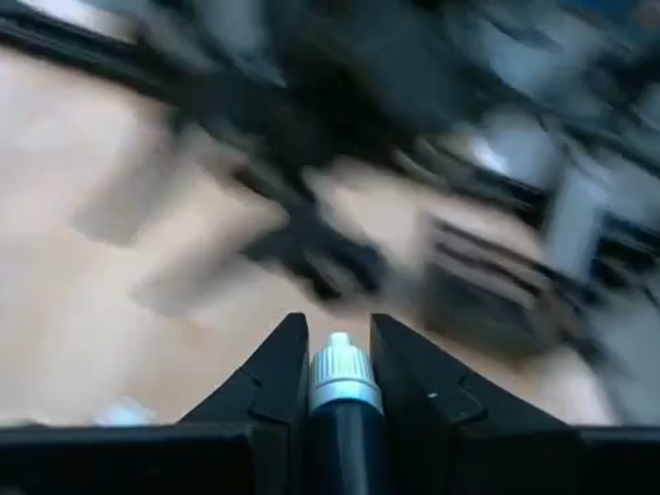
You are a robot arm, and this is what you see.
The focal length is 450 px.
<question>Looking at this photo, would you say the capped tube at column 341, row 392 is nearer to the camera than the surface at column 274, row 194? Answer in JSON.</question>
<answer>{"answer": true}</answer>
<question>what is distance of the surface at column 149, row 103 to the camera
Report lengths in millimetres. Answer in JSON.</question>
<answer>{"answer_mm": 471}</answer>
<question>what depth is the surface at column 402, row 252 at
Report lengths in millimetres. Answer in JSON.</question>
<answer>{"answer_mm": 454}</answer>
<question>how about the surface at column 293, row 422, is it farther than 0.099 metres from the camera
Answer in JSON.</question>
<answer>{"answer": false}</answer>
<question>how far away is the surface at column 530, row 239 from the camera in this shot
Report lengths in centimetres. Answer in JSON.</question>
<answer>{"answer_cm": 56.0}</answer>
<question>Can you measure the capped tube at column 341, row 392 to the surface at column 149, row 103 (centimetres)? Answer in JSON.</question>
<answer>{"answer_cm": 47.6}</answer>
